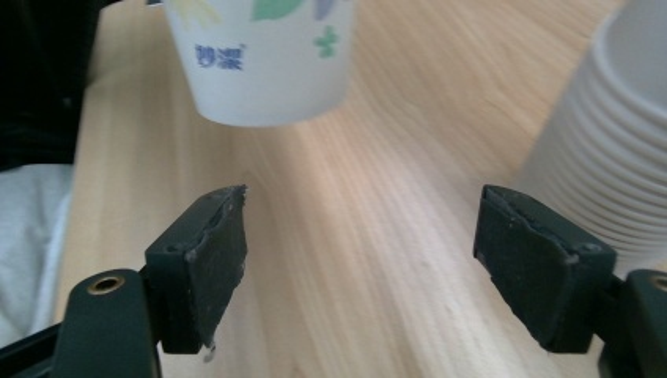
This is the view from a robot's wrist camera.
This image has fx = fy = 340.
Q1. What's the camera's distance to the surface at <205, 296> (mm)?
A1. about 71 mm

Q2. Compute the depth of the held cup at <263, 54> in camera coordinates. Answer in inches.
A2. about 3.7 in

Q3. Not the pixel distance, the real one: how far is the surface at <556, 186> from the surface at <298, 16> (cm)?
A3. about 12.5 cm

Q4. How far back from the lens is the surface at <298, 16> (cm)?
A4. about 8.8 cm

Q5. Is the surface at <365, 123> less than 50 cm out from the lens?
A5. yes

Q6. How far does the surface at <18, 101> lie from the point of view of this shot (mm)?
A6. about 255 mm

